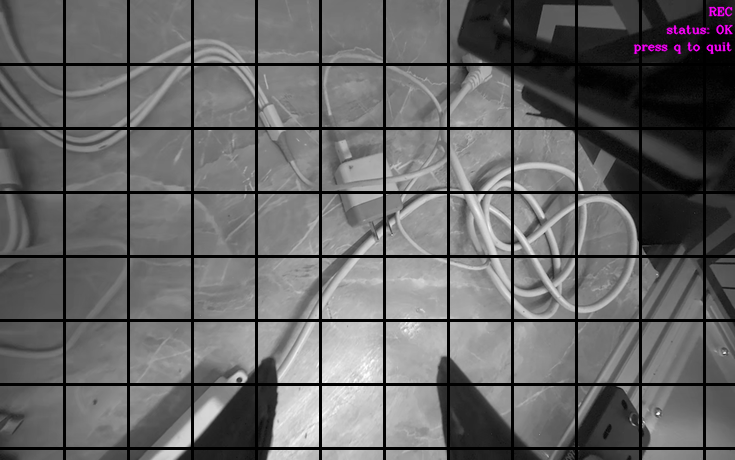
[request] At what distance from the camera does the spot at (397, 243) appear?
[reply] 0.226 m
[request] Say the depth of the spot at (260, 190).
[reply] 0.198 m
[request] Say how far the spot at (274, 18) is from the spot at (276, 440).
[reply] 0.307 m
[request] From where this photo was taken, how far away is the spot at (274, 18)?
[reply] 0.217 m
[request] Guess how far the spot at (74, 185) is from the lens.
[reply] 0.166 m
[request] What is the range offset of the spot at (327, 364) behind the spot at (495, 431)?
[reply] 0.136 m
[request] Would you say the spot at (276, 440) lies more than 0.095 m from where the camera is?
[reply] yes
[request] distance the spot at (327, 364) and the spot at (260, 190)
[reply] 0.135 m
